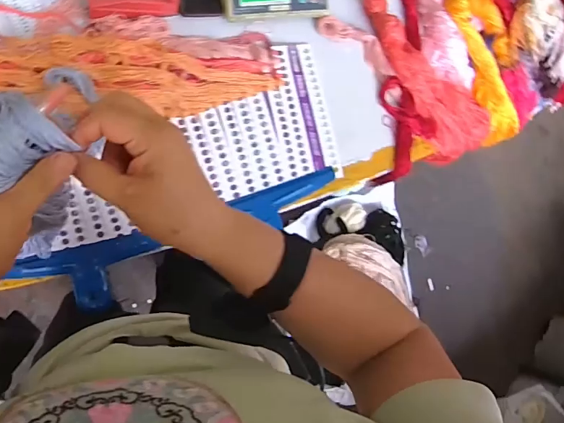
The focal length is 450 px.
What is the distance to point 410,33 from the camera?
2.869 ft

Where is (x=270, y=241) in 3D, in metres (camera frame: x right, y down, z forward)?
(-0.008, 0.022, 0.329)

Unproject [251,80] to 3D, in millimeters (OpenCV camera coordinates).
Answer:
(-46, -211, 705)

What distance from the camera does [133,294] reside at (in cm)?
120.9

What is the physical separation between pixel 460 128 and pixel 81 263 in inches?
29.25

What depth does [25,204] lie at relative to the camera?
0.260 metres

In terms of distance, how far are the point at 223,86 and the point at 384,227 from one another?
2.924ft

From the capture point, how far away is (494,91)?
2.867ft

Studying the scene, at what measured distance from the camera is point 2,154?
239mm

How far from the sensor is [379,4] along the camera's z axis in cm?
78.6

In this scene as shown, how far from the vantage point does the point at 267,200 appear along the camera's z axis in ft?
2.363

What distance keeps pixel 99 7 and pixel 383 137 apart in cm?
54.3

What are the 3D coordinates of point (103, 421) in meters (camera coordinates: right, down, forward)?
(-0.094, 0.130, 0.232)

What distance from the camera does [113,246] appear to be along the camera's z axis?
2.046ft

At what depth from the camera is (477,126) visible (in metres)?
0.872

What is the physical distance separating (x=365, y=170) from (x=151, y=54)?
420mm
